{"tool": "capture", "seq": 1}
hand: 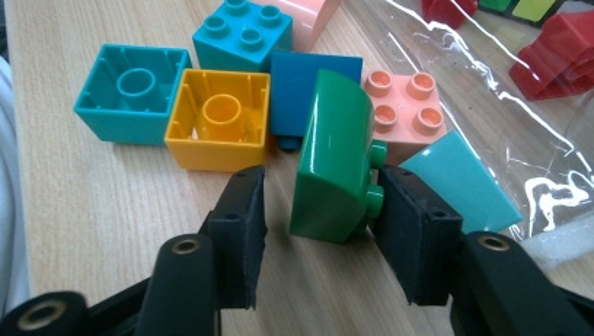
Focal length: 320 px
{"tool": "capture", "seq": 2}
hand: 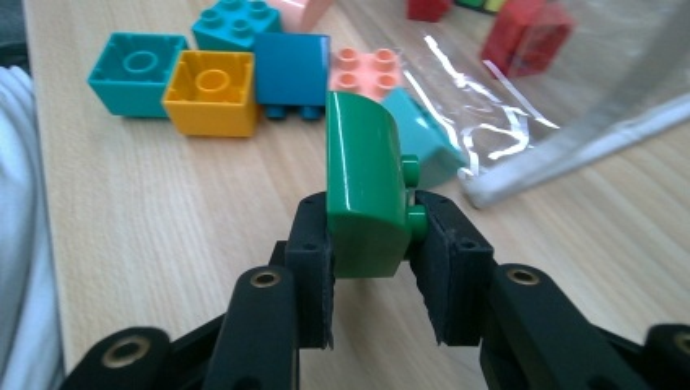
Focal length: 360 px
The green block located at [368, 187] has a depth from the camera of 7.3 cm.
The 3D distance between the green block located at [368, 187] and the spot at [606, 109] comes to 9.7 cm.
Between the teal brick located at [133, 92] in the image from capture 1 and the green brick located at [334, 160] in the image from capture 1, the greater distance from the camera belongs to the teal brick.
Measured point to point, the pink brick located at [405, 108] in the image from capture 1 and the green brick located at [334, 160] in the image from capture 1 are 5.8 cm apart.
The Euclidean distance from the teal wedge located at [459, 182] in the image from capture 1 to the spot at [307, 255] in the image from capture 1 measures 5.3 cm.
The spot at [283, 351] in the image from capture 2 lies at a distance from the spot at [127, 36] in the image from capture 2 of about 16.3 cm.
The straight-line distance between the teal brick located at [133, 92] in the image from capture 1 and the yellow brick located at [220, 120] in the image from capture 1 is 3.5 cm.
